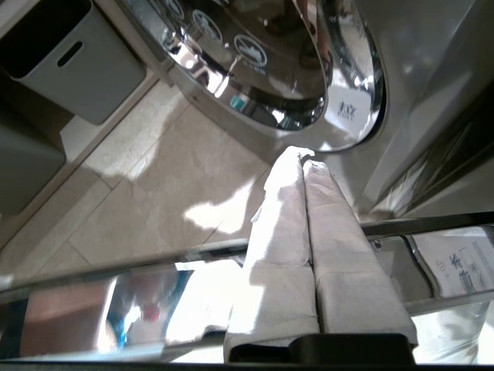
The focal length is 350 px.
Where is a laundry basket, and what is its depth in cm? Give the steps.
Position in the image: (63, 53)
Opposite edges: (40, 93), (108, 24)
Apparent span = √((108 - 40)² + (93 - 24)²) = 97 px
True span ≈ 32.0 cm
Depth = focal length × true span / apparent span = 350 × 32.0 / 97 = 115.5 cm
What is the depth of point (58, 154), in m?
1.313
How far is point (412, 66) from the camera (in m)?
0.352
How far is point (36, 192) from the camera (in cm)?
131.7
